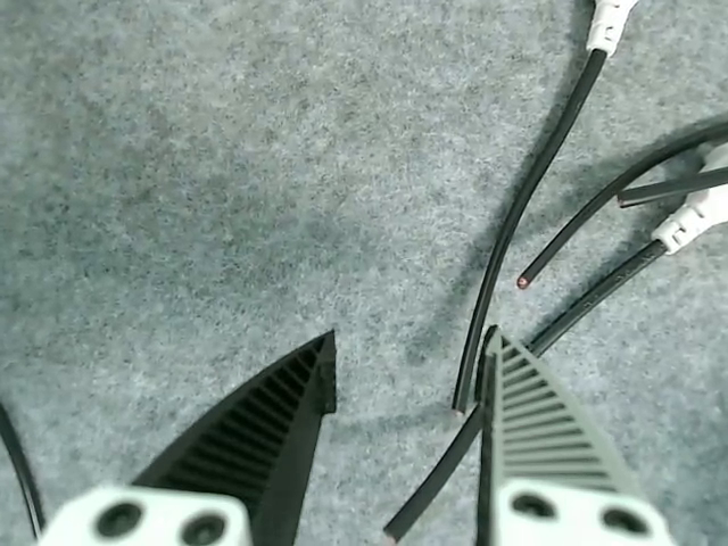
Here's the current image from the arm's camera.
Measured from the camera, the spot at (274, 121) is 167 millimetres away.
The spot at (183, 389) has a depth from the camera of 160 millimetres.
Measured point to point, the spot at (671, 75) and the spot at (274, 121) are 135 millimetres apart.
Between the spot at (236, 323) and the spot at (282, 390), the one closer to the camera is the spot at (282, 390).
